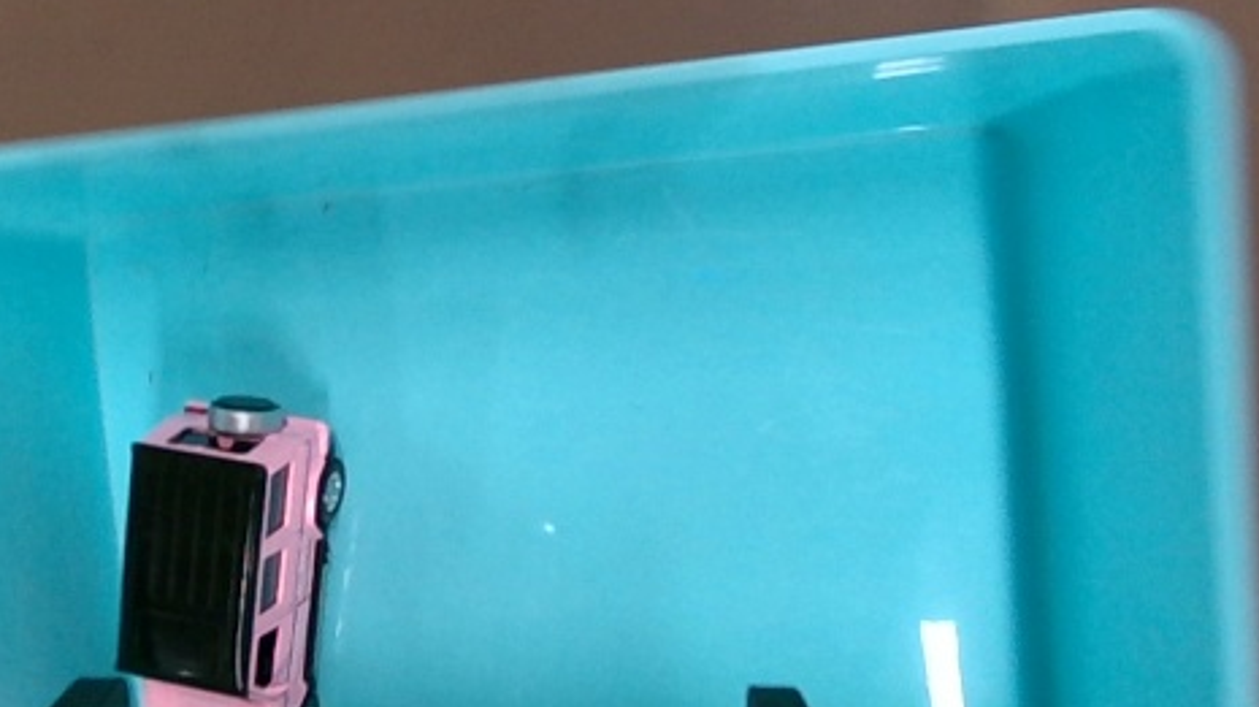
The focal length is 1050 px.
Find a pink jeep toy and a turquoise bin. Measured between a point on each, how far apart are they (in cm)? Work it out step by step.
Pink jeep toy: at (234, 483), depth ≈ 27.8 cm
Turquoise bin: at (819, 369), depth ≈ 29.4 cm
Gap in the image plane ≈ 16.3 cm
Depth gap = 29.4 − 27.8 = 1.6 cm
Distance = √(gap in the image plane² + depth gap²) = √(16.3² + 1.6²) = 16.4 cm
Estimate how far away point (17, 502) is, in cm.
29.7
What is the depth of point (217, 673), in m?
0.29
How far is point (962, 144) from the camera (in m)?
0.28
